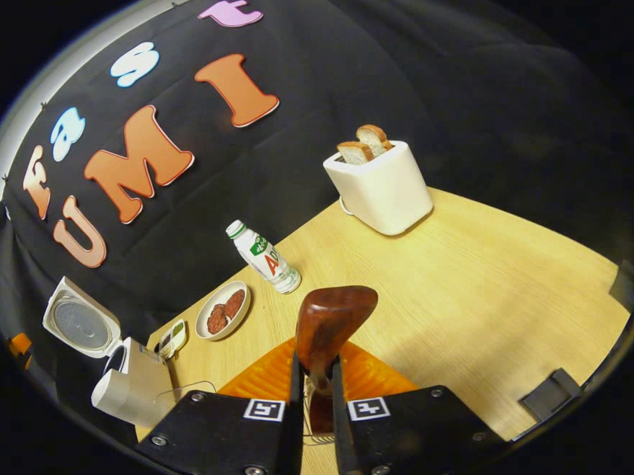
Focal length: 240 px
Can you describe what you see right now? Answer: I see a light wooden table with a white toaster holding bread, a white bottle, a dish of brown food and an open white appliance, in front of a black backdrop with colourful letters, while my gripper is near a glossy brown object.
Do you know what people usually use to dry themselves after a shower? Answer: A towel
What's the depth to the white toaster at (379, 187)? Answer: 35.3 centimetres
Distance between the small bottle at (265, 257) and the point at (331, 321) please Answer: 36.2 centimetres
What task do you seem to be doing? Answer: I seem to be handling a glossy brown utensil-like object at a table set with breakfast-type items.
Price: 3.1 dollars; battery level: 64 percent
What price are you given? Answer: 3.1 dollars
